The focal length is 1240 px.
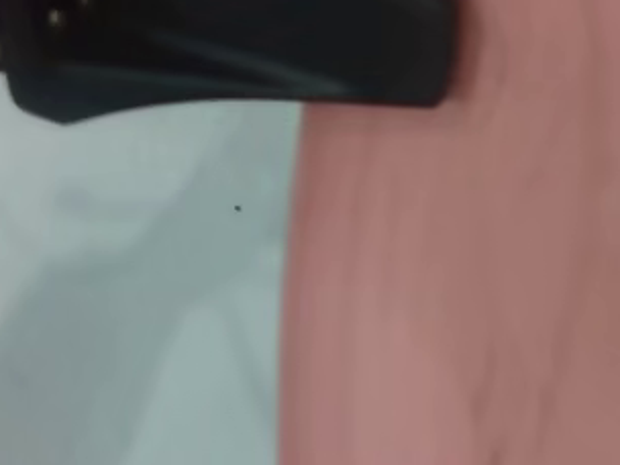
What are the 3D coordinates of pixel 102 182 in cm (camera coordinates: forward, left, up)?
(54.8, 8.8, 2.1)

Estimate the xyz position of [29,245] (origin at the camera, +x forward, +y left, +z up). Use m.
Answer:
(0.577, 0.125, -0.006)

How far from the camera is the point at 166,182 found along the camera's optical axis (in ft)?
1.68

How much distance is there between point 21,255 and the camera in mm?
579

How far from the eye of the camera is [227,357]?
452 mm

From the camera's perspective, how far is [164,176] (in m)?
0.52

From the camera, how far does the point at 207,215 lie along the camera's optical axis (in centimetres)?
48.7

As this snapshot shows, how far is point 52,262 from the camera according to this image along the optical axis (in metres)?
0.56

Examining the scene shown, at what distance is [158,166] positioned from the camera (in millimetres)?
521

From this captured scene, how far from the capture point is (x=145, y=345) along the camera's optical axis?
490 mm

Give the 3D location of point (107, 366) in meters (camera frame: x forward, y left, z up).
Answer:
(0.505, 0.080, -0.054)

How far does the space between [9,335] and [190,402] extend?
141 mm

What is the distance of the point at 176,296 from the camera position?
48.5 cm
